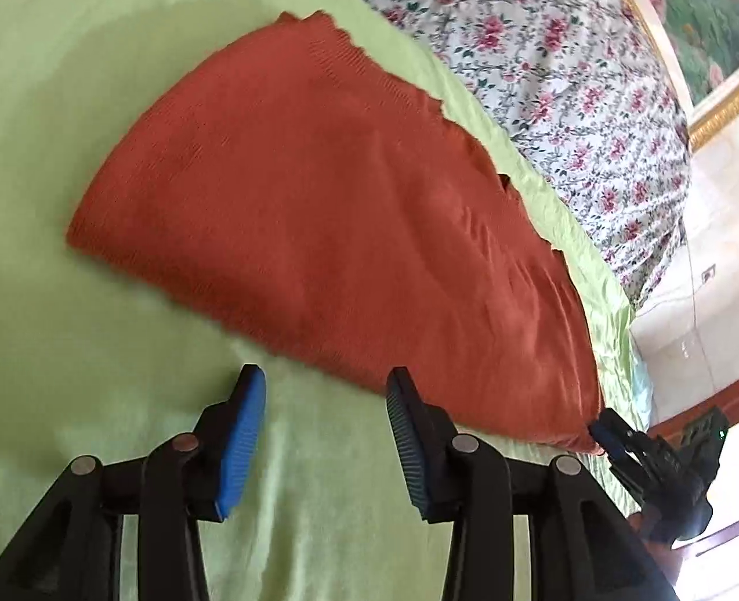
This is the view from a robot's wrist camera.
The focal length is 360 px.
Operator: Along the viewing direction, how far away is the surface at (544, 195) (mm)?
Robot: 537 millimeters.
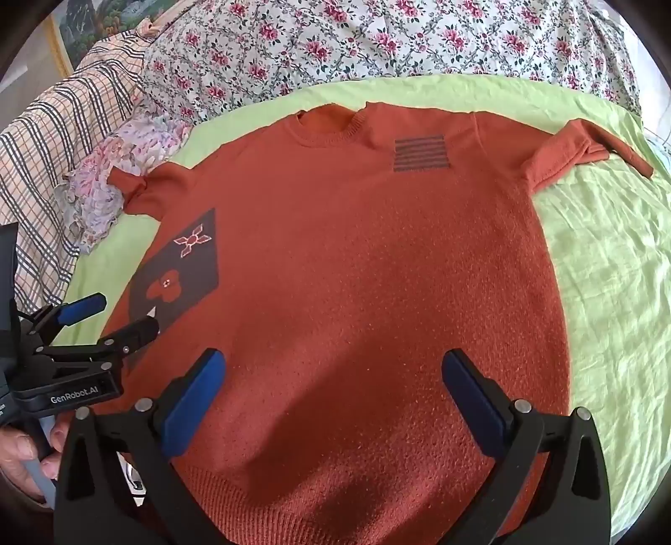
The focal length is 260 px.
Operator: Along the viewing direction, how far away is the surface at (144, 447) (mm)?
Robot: 43 millimeters.
